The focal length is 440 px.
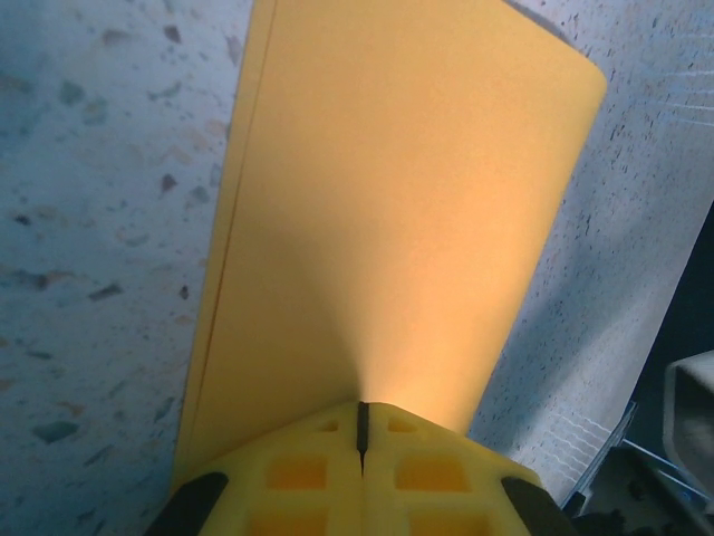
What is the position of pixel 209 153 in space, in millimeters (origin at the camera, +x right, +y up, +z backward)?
(-18, 14, -52)

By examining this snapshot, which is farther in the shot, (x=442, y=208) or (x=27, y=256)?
(x=442, y=208)

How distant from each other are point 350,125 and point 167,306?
0.037 m

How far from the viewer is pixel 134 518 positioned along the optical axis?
0.205 feet

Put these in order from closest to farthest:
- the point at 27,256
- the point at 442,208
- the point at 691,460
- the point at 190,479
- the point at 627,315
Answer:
1. the point at 27,256
2. the point at 190,479
3. the point at 442,208
4. the point at 691,460
5. the point at 627,315

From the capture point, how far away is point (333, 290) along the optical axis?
75mm

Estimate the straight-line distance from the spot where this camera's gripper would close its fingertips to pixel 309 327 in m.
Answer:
0.032

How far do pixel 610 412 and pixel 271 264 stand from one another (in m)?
0.480

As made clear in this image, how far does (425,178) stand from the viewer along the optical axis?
83mm

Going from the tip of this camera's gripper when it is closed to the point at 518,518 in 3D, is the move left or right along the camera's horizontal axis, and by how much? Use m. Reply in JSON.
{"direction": "right", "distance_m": 0.019}

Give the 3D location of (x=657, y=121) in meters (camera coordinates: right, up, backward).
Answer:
(0.133, 0.064, -0.189)

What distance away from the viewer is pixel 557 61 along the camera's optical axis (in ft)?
0.342

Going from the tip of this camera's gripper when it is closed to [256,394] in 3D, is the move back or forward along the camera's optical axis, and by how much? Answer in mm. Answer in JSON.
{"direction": "back", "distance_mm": 22}

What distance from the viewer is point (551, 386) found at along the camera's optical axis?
0.216 meters

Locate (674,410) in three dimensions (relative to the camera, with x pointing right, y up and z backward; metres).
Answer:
(0.091, -0.041, -0.123)

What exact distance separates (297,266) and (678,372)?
0.113 m

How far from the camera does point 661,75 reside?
0.555 ft

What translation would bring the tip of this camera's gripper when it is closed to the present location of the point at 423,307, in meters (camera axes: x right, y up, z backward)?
(0.014, 0.025, -0.005)

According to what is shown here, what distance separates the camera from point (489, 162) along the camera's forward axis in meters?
0.097

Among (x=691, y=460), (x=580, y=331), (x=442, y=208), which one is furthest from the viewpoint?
(x=580, y=331)

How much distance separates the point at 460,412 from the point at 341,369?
68 mm

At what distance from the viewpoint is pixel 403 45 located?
6.8 cm

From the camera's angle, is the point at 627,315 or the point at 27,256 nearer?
the point at 27,256

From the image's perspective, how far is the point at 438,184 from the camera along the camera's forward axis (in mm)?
86

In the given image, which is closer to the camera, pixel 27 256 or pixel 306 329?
pixel 27 256

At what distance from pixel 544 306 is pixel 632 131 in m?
0.077

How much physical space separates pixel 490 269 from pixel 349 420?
5.9 centimetres
